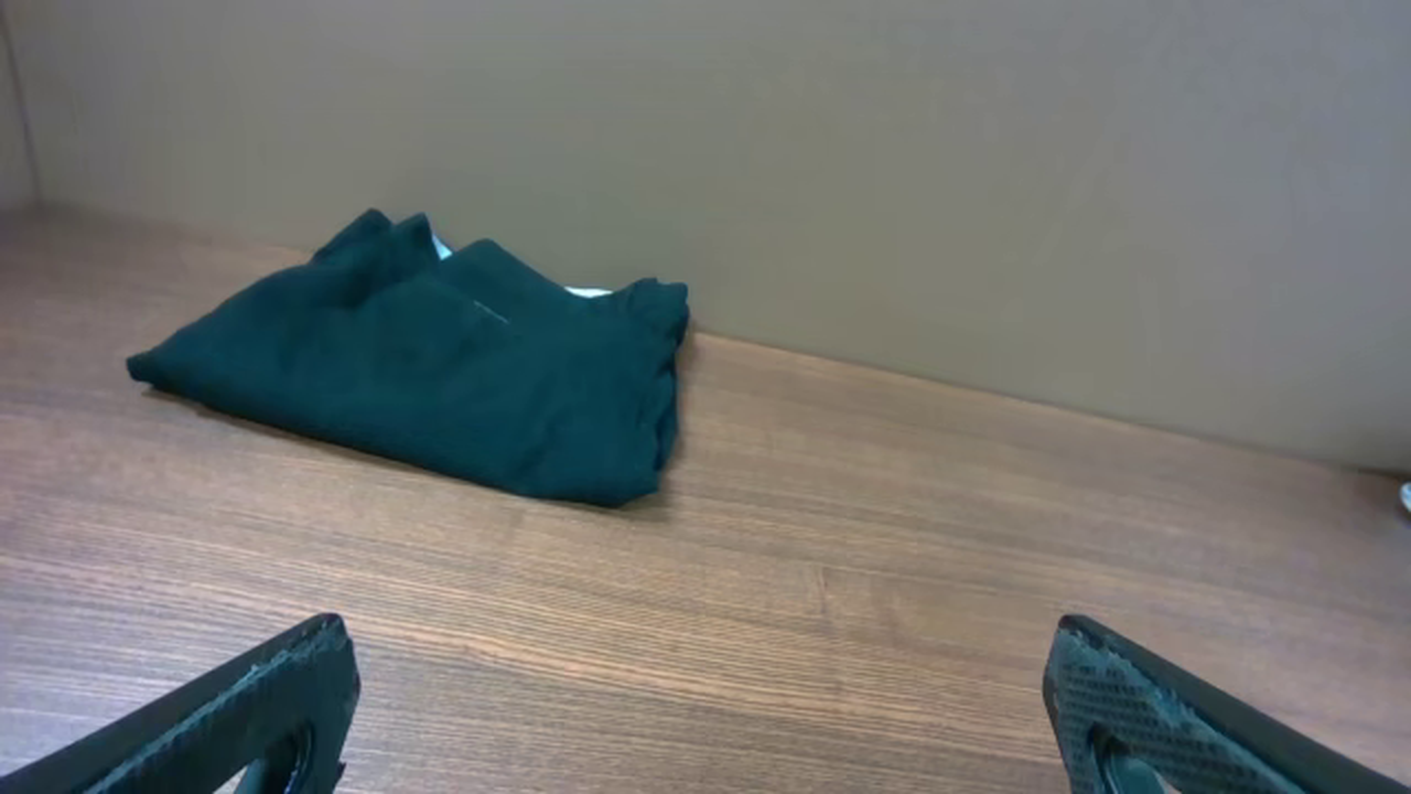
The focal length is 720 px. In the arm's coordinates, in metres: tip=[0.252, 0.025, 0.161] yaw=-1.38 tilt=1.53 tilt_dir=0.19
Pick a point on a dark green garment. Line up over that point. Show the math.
Dark green garment: pixel (433, 362)
Spot straight below the gripper: below the image
Offset right in the image ~ -0.138 m
Offset up in the image ~ 0.320 m
Image right, in the arm's axes = (cos(yaw), sin(yaw)) = (cos(-1.38), sin(-1.38)) = (0.190, -0.982)
Image up, in the arm's axes = (-sin(yaw), cos(yaw)) = (0.982, 0.190)
Move = offset right * image right + offset up * image up = -0.138 * (0.190, -0.982) + 0.320 * (0.982, 0.190) = (0.288, 0.196) m
Goal = tip + move = (0.252, 0.025) + (0.288, 0.196) = (0.540, 0.221) m
Length of the move = sqrt(0.288**2 + 0.196**2) = 0.348 m
Lined up before the move (within 0.02 m)? 0.348 >= 0.02, so no
